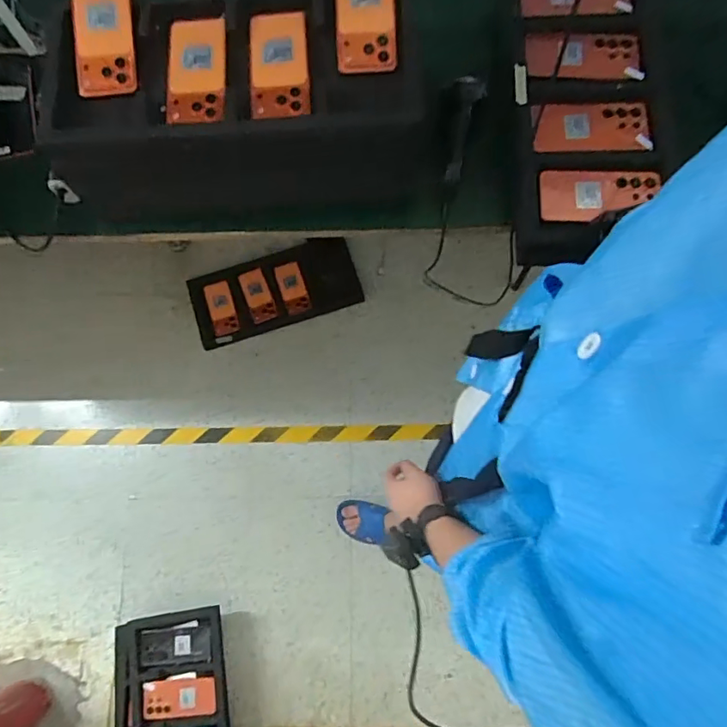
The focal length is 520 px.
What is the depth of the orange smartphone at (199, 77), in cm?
68.5
